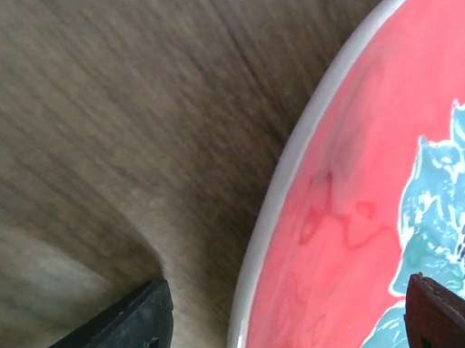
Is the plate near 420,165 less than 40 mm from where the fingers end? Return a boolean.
false

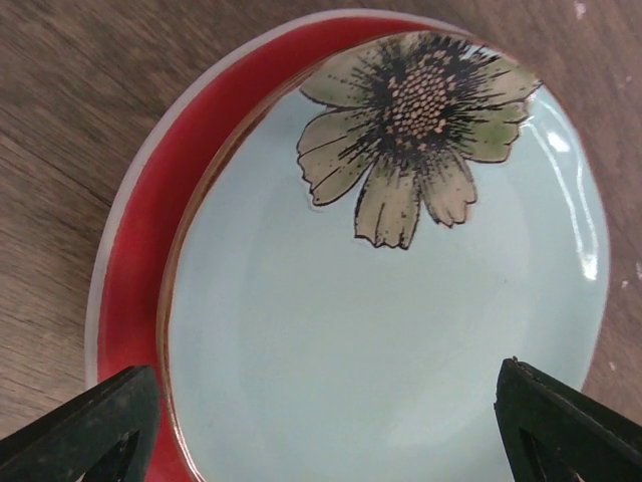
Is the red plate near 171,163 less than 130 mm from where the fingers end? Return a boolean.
true

